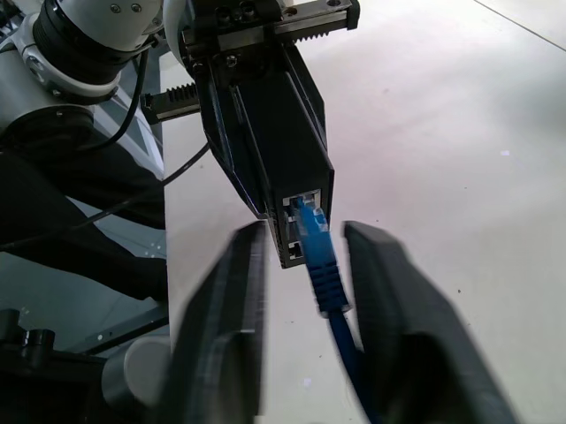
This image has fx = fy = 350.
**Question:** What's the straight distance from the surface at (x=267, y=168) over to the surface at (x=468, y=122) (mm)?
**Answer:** 246 mm

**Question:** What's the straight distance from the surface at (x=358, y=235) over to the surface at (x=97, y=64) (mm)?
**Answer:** 204 mm

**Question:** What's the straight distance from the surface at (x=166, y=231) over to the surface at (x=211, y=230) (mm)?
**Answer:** 50 mm

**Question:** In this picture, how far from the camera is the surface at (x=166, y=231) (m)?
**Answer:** 0.310 m

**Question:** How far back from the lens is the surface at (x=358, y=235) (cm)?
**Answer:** 9.0 cm

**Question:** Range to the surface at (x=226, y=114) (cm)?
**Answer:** 11.7 cm

